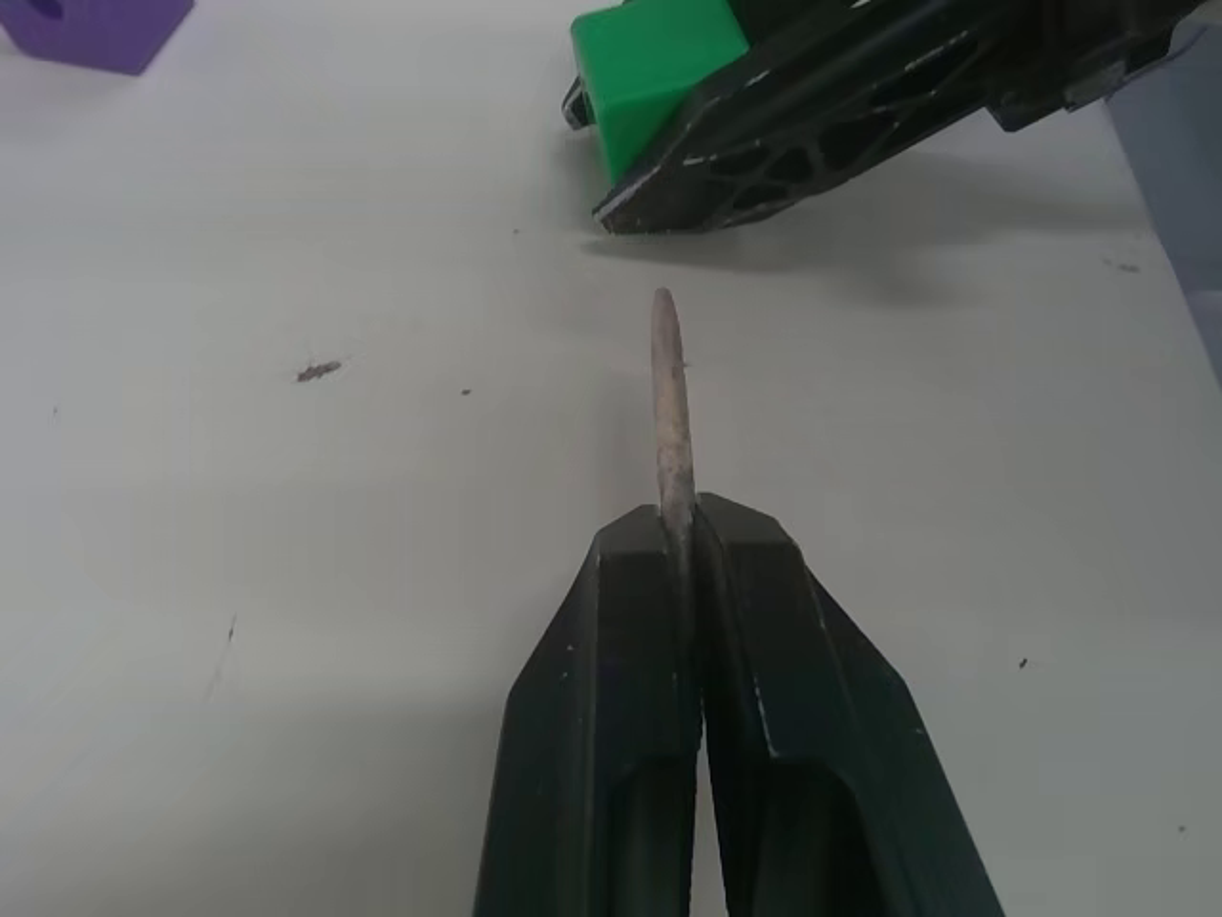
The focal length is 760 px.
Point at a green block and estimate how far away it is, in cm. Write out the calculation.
Location: (642, 48)
Endpoints: (589, 100), (733, 60)
Apparent size = sqrt((733 - 589)^2 + (100 - 60)^2) = 149 px
Physical size ≈ 2.4 cm
Depth = focal length * physical size / apparent size = 760 * 2.4 / 149 = 12.2 cm
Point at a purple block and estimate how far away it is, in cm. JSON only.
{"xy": [117, 37], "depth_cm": 15.8}
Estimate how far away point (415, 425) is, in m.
0.122
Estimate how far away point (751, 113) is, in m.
0.117
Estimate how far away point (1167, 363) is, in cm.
13.5
